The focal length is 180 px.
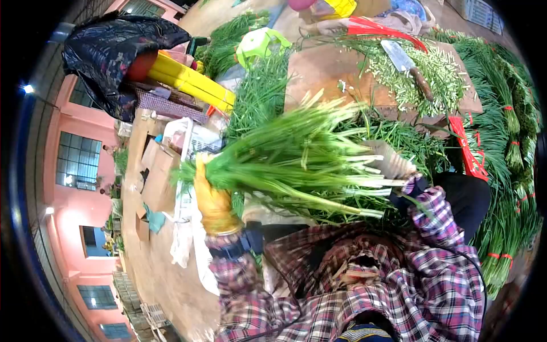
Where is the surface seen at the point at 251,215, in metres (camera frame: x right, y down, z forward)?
(-0.079, 0.113, 0.446)

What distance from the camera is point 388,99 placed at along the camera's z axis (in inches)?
17.28

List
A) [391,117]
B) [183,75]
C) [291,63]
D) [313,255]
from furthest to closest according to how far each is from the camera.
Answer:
1. [183,75]
2. [291,63]
3. [391,117]
4. [313,255]

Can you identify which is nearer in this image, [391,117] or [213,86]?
[391,117]

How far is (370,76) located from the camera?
46.4 centimetres

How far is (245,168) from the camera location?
260 mm

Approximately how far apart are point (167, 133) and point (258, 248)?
1.188 m

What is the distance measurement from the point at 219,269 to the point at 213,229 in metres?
0.084

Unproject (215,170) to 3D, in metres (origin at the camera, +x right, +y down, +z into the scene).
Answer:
(-0.108, -0.003, 0.274)

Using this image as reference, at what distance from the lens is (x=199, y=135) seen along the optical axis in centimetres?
98.5

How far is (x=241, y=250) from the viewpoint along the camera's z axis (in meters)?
0.290

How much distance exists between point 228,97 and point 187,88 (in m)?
0.307

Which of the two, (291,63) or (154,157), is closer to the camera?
(291,63)

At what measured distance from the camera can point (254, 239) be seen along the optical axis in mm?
308

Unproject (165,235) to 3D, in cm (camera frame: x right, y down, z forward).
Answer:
(-128.9, 70.0, 154.0)

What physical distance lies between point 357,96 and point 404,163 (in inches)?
11.80

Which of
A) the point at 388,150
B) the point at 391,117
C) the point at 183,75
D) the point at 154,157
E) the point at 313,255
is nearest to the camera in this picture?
the point at 388,150

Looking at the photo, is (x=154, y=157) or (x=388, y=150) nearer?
(x=388, y=150)

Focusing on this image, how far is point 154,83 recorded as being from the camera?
64.9 cm

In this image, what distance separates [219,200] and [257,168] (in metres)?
0.083

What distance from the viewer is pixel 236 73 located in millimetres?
1308

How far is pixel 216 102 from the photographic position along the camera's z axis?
40.44 inches

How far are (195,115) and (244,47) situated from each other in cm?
57.5
